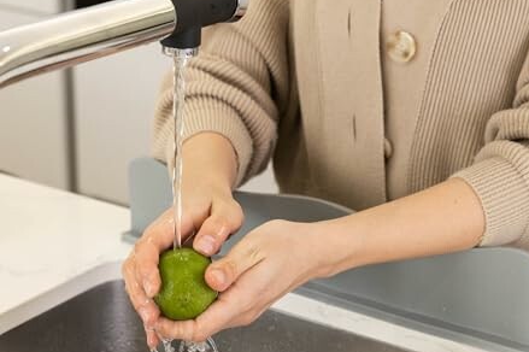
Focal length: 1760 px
The distance between the lens and the green lime is 1.55 m.
Width-wise, the green lime comes in at 0.05 m.
